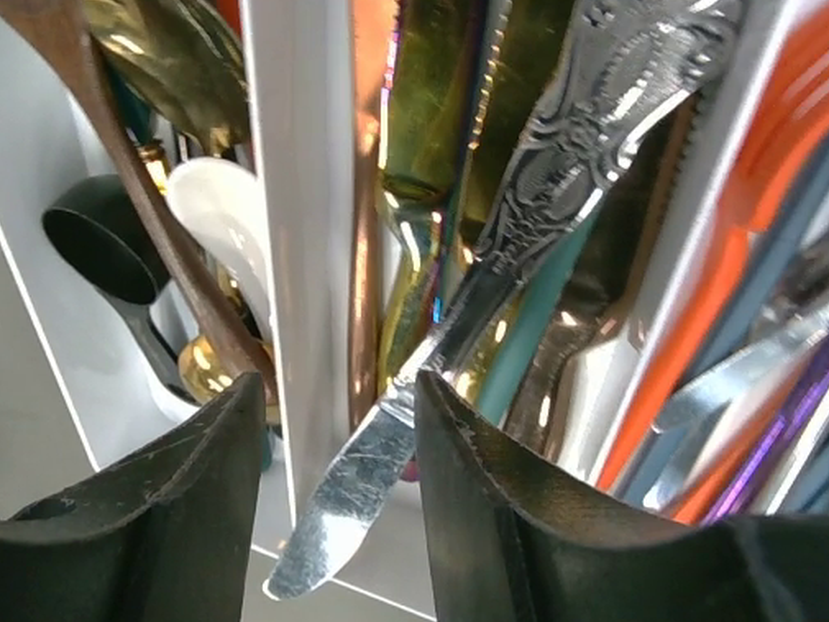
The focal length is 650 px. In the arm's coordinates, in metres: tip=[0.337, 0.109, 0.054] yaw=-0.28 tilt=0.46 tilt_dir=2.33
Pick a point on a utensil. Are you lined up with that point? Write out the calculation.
Utensil: at (659, 12)
Going straight down, the gripper lands at: (388, 302)
Gap right in the image ≈ 0.047 m
Gap up in the image ≈ 0.080 m
Image right, in the arm's axes = (cos(yaw), sin(yaw)) = (cos(-0.28), sin(-0.28)) = (0.961, -0.276)
Image up, in the arm's axes = (-sin(yaw), cos(yaw)) = (0.276, 0.961)
Move = gap right * image right + gap up * image up = 0.047 * (0.961, -0.276) + 0.080 * (0.276, 0.961) = (0.067, 0.064) m
Target = tip + move = (0.337, 0.109) + (0.067, 0.064) = (0.404, 0.173) m
Length of the move = sqrt(0.067^2 + 0.064^2) = 0.093 m
Lined up (within 0.02 m)? 0.093 >= 0.02, so no
